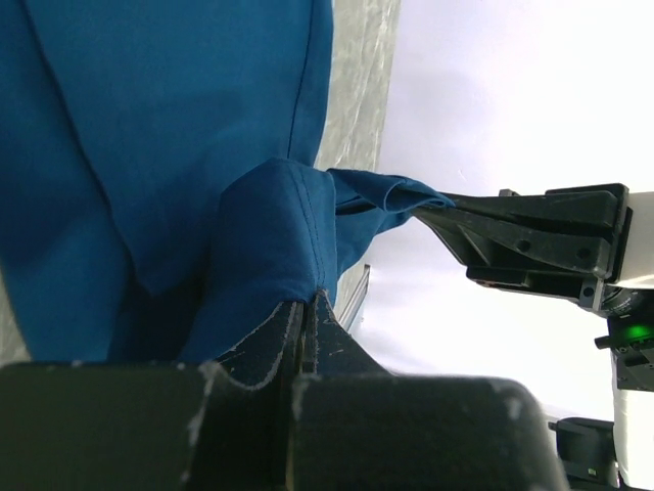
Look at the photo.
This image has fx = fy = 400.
camera-to-point (x=393, y=24) distance (m): 0.536
point (x=148, y=206) depth from viewpoint (m): 0.183
point (x=45, y=78) z distance from camera (m): 0.131
nearest pick (point (x=233, y=26), point (x=289, y=110)): point (x=233, y=26)
point (x=72, y=319) distance from viewpoint (m): 0.162
distance from point (x=393, y=24) to point (x=231, y=76) (m): 0.405
depth at point (x=231, y=76) (m): 0.220
